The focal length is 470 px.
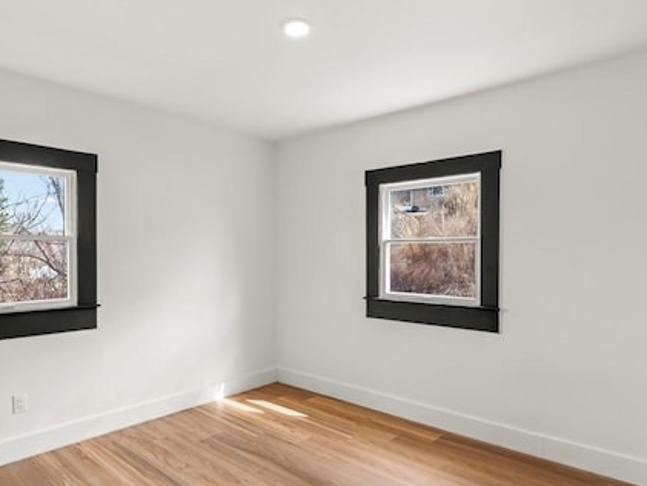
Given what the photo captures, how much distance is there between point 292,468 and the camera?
2914mm

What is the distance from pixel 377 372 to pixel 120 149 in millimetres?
2754

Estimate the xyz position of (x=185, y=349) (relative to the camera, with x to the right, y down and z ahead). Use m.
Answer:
(-1.19, 0.92, 3.94)

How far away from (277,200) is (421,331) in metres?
2.01

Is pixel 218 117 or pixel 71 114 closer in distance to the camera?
pixel 71 114

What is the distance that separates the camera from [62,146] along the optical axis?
10.3ft

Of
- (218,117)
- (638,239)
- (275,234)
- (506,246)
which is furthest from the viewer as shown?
(275,234)

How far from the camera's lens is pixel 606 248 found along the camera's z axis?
2.89 m

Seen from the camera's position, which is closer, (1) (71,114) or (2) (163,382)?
(1) (71,114)

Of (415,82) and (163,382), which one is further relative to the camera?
(163,382)

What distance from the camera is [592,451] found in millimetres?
2934

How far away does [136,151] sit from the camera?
11.8 feet

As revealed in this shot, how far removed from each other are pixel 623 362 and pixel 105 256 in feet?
11.4

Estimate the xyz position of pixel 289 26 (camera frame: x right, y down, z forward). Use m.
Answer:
(-0.18, -1.11, 2.38)

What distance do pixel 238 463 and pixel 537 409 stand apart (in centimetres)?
198

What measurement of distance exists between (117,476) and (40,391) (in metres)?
0.82

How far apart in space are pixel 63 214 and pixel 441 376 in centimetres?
303

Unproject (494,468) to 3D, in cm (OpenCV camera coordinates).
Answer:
(105, 140, 296)

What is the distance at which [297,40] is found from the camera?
2.54 m

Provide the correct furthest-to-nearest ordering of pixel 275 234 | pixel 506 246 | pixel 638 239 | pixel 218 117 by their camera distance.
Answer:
1. pixel 275 234
2. pixel 218 117
3. pixel 506 246
4. pixel 638 239

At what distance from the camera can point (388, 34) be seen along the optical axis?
2.49 metres

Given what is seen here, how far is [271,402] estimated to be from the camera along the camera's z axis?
13.6 ft

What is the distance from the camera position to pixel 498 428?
10.8 ft
